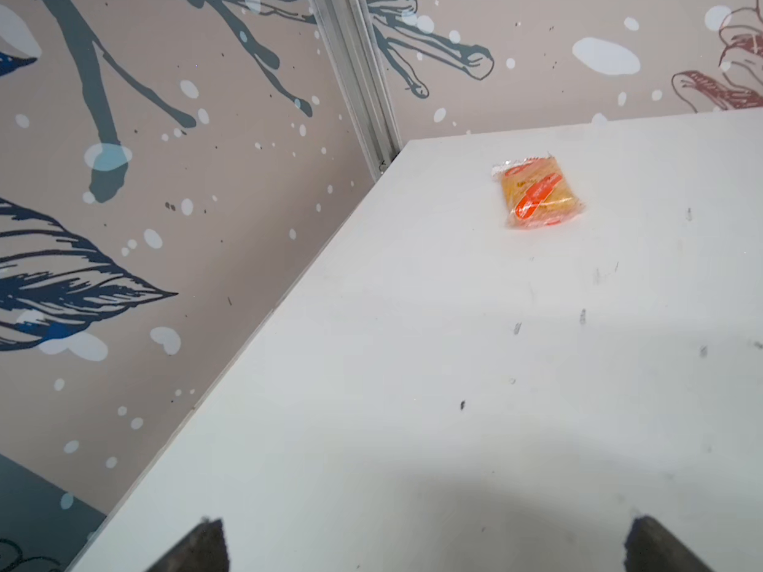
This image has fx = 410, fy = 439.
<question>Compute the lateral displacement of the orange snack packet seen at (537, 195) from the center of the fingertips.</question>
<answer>Right by 92 millimetres</answer>
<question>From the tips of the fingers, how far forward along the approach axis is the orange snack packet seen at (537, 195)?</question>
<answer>261 millimetres</answer>
